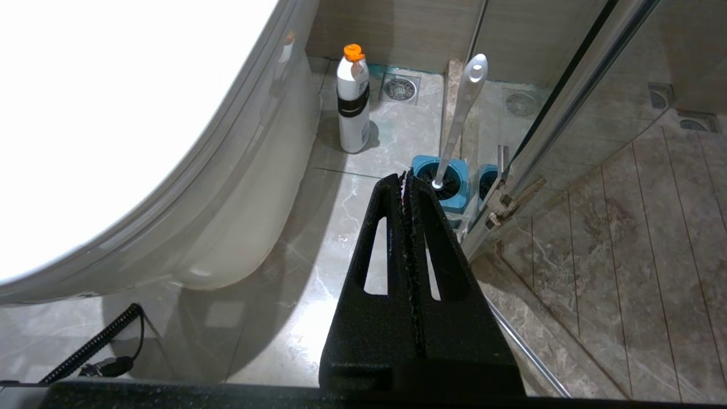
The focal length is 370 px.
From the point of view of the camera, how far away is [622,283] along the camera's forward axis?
66.8cm

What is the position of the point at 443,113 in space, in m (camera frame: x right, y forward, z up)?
(0.201, 0.879, 0.218)

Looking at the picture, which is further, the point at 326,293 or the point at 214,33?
the point at 326,293

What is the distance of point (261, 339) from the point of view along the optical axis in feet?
2.132

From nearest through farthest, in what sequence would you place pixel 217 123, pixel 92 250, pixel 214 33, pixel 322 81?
1. pixel 92 250
2. pixel 217 123
3. pixel 214 33
4. pixel 322 81

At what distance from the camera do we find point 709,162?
0.812m

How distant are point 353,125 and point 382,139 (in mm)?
130

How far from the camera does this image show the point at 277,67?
0.458 metres

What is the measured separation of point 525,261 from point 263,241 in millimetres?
497

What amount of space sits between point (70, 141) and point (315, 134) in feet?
1.775

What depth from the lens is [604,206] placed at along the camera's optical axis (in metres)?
0.750

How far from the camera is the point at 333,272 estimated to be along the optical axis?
0.705 metres

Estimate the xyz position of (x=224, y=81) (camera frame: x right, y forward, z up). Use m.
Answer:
(-0.137, 0.371, 0.124)

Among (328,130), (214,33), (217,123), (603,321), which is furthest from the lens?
(328,130)

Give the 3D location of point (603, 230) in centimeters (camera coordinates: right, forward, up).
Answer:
(48.6, 72.1, -5.3)

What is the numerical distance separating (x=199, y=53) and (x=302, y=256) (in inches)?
16.73

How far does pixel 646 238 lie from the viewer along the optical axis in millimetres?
714

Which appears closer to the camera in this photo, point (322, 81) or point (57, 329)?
point (57, 329)

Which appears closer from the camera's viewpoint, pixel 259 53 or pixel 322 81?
pixel 259 53

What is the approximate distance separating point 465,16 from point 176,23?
0.644m

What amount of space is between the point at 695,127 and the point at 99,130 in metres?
1.162

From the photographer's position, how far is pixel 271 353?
0.640 meters

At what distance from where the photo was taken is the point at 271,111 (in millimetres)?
482
